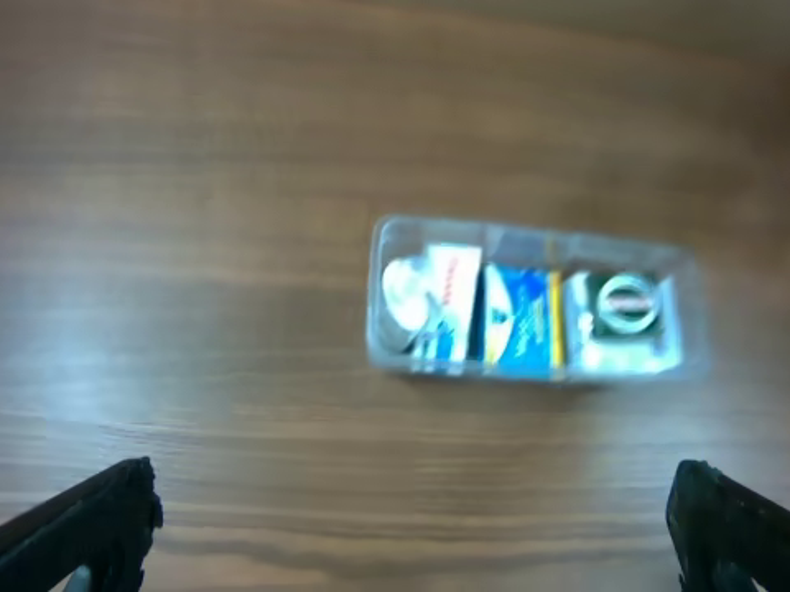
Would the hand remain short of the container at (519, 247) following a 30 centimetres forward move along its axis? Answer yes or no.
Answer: Yes
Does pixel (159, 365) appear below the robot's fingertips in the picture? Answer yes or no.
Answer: No
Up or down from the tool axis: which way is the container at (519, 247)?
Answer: down
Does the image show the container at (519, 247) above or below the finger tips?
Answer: Above
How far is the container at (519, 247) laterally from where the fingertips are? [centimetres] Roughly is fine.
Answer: right by 10
